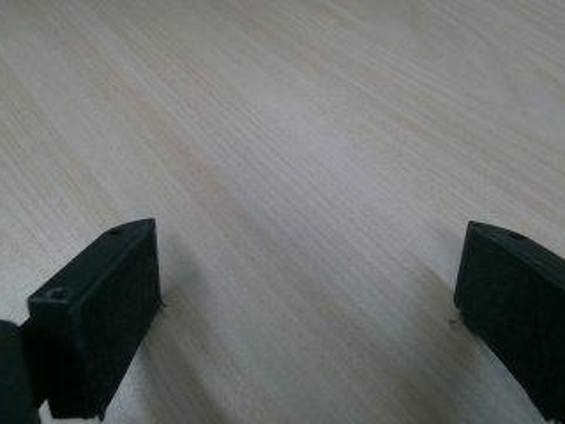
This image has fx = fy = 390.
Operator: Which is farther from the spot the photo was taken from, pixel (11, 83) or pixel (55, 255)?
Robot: Pixel (11, 83).
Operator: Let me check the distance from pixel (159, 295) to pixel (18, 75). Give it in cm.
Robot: Approximately 10.8 cm.
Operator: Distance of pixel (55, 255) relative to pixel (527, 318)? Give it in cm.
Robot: Approximately 11.3 cm.
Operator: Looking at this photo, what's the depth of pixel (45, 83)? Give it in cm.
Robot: Approximately 13.9 cm.
